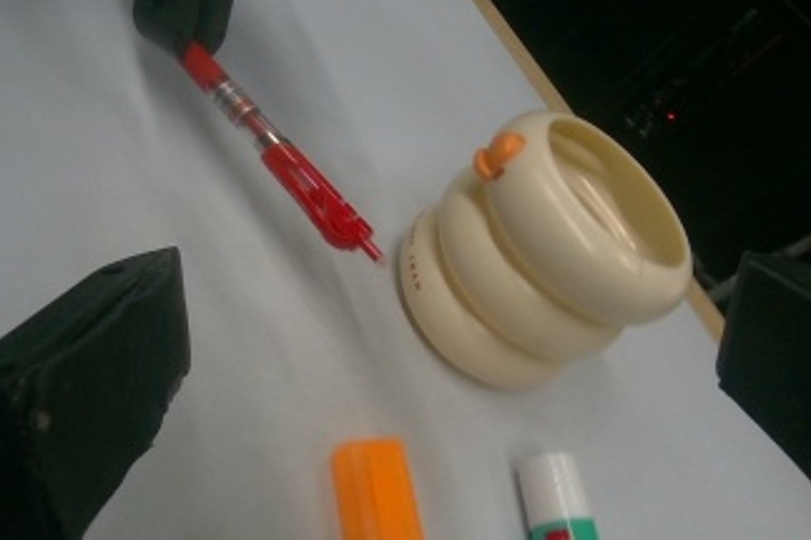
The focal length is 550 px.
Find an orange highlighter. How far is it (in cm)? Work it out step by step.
Pixel: (367, 463)
Edge pixels: (336, 498), (413, 485)
Size in pixels = √((413 − 336)² + (498 − 485)²) = 78 px
Real size ≈ 2.7 cm
Depth = focal length × real size ÷ size in pixels = 550 × 2.7 ÷ 78 = 19.0 cm
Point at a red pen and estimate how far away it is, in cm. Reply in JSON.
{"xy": [347, 232], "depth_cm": 19.5}
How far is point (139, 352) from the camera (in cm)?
7.5
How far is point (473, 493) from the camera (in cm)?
22.1
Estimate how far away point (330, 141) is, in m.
0.304
